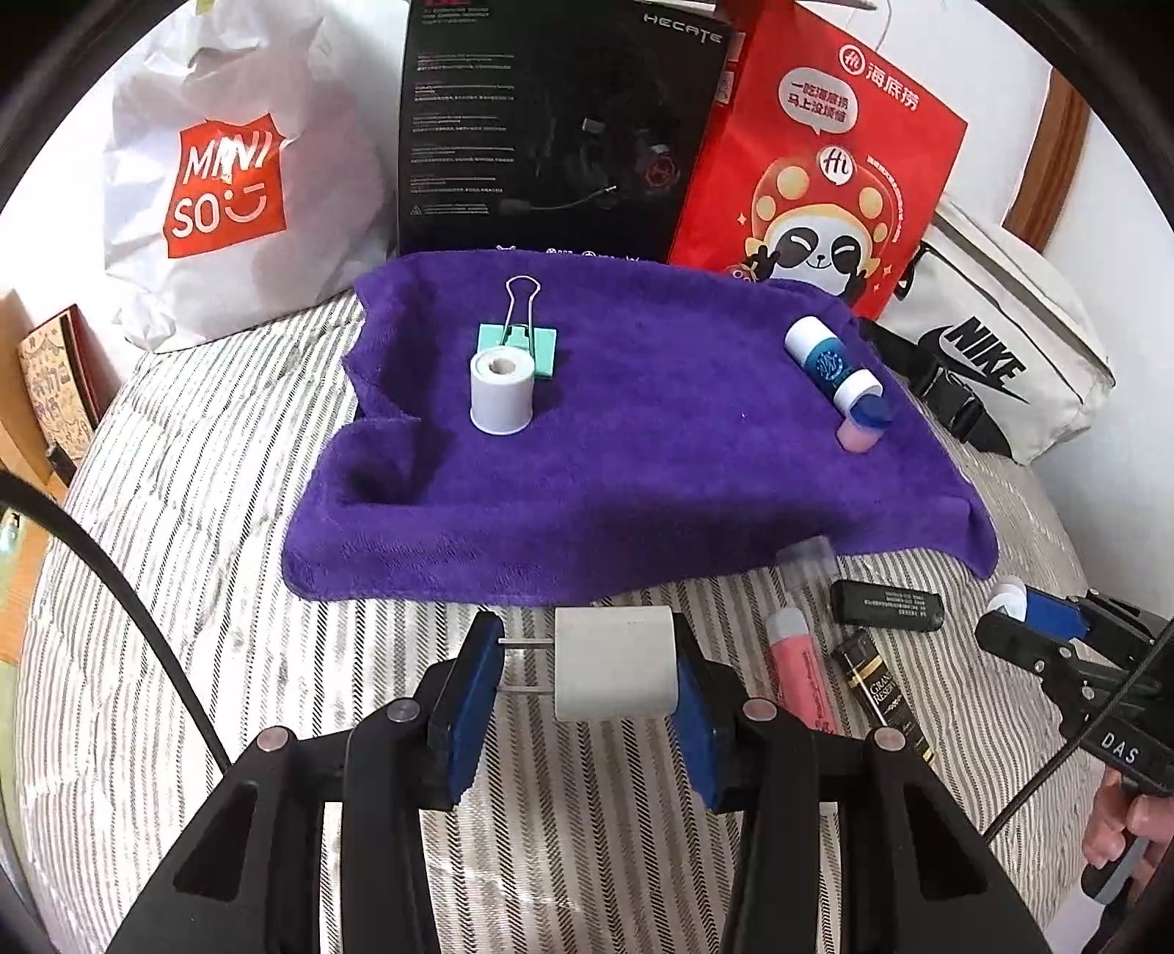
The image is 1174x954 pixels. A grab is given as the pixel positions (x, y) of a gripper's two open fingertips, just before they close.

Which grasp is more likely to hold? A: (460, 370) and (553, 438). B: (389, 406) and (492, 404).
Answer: A

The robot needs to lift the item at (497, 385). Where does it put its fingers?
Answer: [[448, 401], [553, 404]]

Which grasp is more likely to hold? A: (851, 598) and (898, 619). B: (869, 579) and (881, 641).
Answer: B

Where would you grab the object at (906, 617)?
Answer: [[891, 574], [903, 652]]

